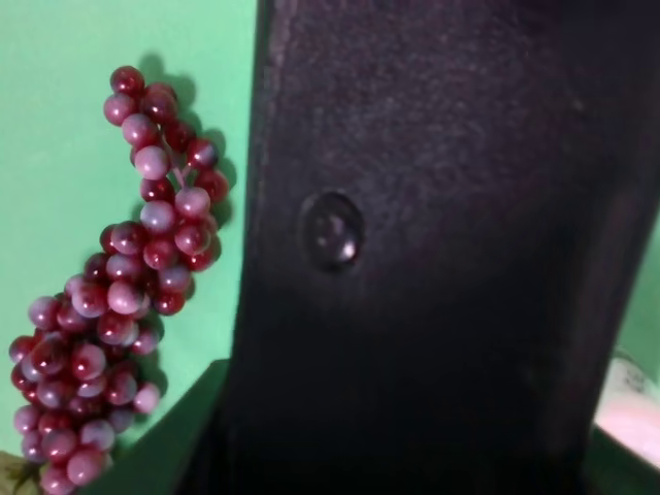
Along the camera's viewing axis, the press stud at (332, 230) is 0.07m out.
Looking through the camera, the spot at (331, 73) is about 0.07m away.
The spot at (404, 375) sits 0.07m from the camera.
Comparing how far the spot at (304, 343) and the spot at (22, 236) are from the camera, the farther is the spot at (22, 236).
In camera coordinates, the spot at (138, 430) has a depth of 0.33m.
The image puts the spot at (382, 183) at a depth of 0.07m.
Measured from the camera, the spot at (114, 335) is 0.28m away.
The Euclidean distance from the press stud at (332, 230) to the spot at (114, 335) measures 0.24m.
